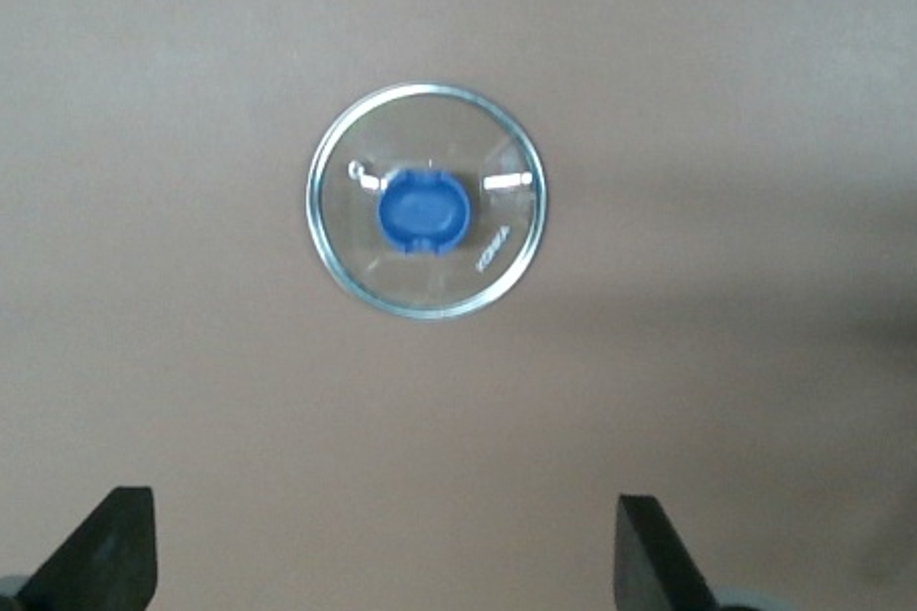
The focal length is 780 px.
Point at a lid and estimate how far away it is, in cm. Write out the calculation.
Pixel: (430, 202)
Opposite edges: (307, 202), (545, 202)
Size in pixels = 545 - 307 = 238 px
True size ~ 17.4 cm
Distance = focal length * true size / size in pixels = 780 * 17.4 / 238 = 57.0 cm
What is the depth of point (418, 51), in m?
0.555
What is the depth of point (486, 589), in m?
0.620
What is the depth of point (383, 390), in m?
0.597
